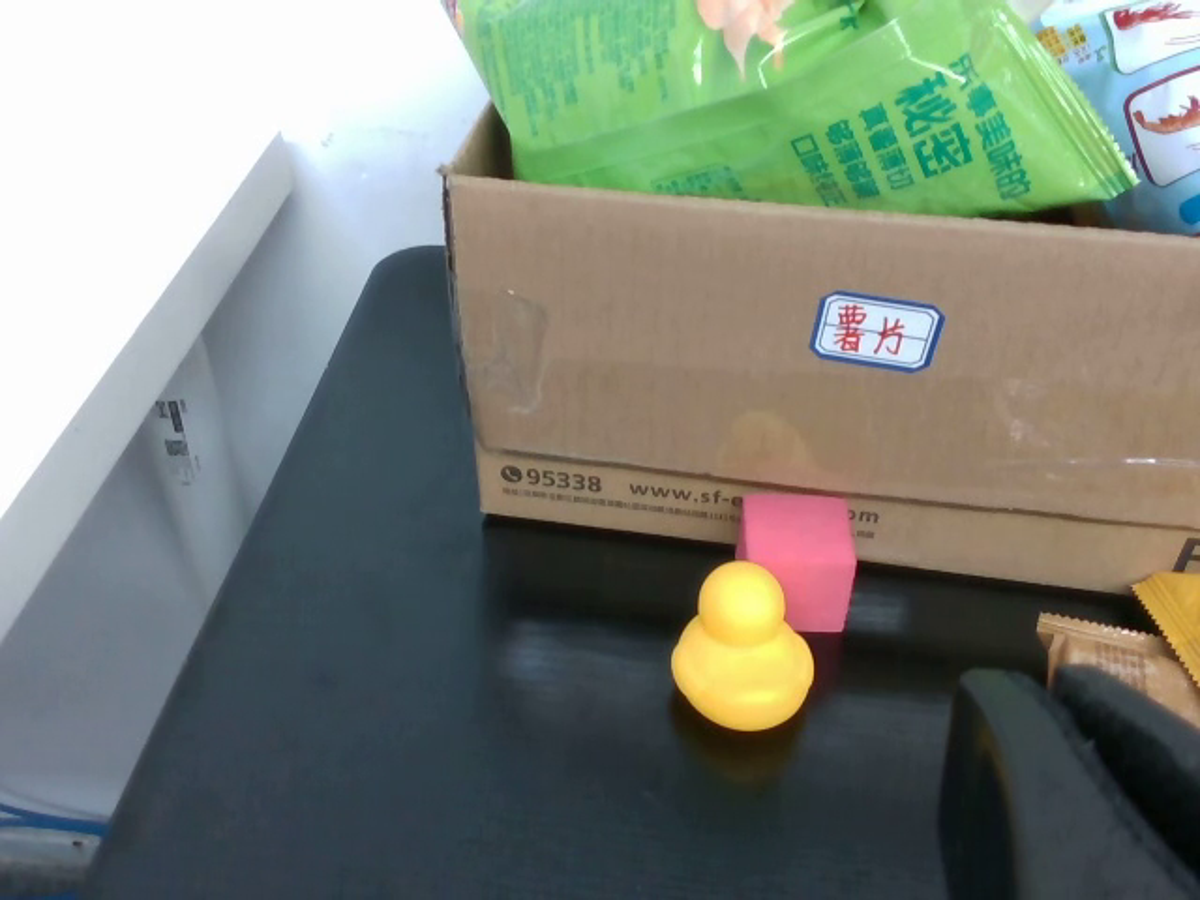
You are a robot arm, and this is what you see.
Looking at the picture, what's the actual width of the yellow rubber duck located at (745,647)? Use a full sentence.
The yellow rubber duck located at (745,647) measures 0.044 m across.
